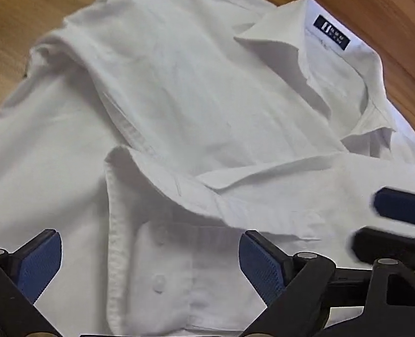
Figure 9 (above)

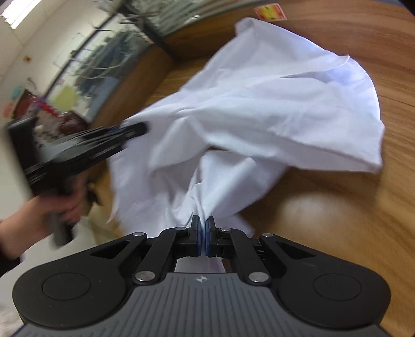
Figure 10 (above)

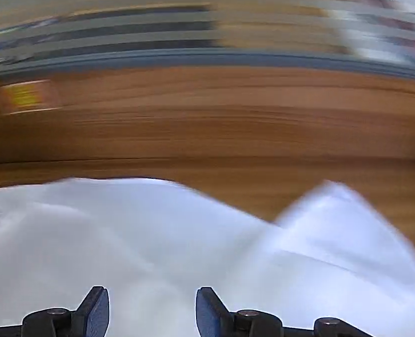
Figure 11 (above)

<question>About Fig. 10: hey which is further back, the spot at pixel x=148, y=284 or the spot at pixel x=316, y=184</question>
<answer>The spot at pixel x=316, y=184 sits farther back.</answer>
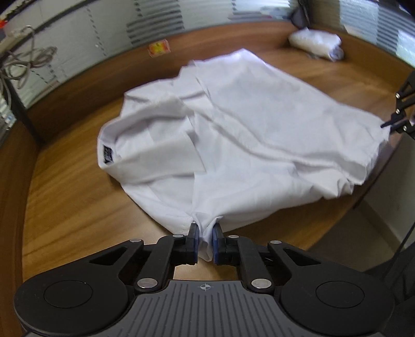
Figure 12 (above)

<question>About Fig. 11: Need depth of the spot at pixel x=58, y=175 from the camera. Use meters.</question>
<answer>0.405 metres or so.</answer>
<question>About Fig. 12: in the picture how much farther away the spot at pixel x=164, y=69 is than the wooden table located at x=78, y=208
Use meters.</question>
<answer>Around 0.245 metres deeper.</answer>
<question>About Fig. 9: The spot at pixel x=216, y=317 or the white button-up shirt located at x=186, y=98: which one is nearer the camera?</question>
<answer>The spot at pixel x=216, y=317.</answer>
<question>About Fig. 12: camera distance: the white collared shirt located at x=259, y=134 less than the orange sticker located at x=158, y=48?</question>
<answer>yes</answer>
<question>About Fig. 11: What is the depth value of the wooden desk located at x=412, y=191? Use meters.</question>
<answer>Roughly 0.401 metres from the viewpoint.</answer>
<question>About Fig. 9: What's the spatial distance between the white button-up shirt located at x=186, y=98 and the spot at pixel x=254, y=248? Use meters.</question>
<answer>0.168 metres</answer>
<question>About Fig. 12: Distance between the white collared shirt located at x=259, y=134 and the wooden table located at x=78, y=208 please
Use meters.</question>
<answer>~0.293 metres</answer>
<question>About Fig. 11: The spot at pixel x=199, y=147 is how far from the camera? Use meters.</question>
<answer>0.399 metres, roughly.</answer>
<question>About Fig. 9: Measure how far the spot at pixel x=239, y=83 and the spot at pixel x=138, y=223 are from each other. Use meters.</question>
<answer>Best guess: 0.152 metres.</answer>
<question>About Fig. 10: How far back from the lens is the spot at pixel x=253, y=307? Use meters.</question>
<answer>Somewhere near 0.043 metres.</answer>
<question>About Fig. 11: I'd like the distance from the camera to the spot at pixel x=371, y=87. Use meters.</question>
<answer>Maybe 0.355 metres.</answer>
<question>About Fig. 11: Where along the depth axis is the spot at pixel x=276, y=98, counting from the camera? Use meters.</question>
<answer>Estimated at 0.364 metres.</answer>
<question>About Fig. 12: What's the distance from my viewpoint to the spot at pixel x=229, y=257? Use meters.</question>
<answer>Its depth is about 0.092 metres.</answer>
